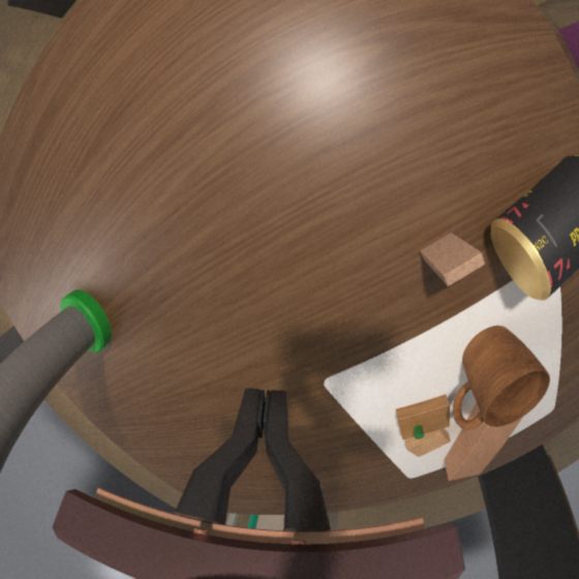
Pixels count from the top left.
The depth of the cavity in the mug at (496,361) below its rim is 6.7 cm.
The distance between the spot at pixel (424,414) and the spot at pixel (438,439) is 7.2 cm.
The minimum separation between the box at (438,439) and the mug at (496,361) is 6.5 cm.
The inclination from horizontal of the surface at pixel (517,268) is 90 degrees.
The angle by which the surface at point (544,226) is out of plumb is 42 degrees.
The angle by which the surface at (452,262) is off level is 90 degrees.
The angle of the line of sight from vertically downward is 27 degrees.
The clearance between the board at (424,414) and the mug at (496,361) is 1.2 cm.
